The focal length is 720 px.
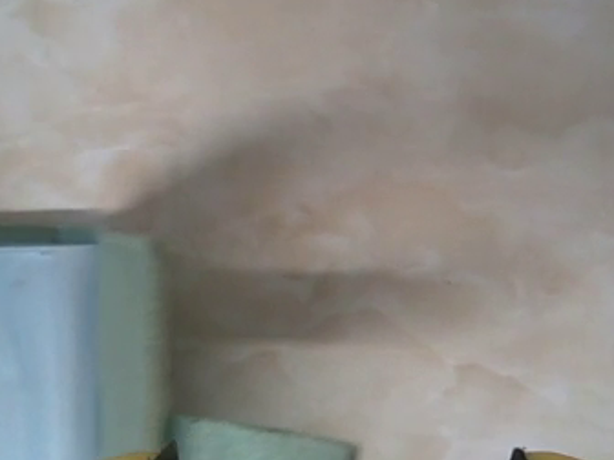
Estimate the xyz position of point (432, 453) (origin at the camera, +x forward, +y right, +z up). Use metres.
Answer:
(0.200, 0.035, -0.062)

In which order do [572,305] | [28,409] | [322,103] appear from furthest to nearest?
1. [28,409]
2. [322,103]
3. [572,305]

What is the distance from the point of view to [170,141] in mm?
224

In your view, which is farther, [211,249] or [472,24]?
[211,249]

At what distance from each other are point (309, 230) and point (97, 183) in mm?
73

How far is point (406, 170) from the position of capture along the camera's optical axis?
7.91 inches

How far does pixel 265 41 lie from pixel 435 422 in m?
0.121

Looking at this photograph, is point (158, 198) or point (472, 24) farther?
point (158, 198)

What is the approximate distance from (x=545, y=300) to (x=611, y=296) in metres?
0.017

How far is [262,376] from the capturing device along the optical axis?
215mm

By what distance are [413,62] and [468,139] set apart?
0.027 metres

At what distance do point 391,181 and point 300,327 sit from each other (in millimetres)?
50

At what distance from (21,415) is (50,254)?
0.052 meters

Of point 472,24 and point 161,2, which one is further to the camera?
point 161,2

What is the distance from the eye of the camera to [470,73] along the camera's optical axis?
0.195m

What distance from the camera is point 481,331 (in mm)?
195

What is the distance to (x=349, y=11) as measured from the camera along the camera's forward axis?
206 millimetres

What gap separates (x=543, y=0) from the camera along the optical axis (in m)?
0.189

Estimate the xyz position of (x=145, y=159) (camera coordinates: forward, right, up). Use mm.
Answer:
(227, -50, 22)

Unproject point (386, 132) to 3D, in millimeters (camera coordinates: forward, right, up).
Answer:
(203, 23, 28)

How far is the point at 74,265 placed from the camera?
22.8 cm

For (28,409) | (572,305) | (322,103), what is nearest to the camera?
(572,305)

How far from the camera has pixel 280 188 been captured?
0.213m
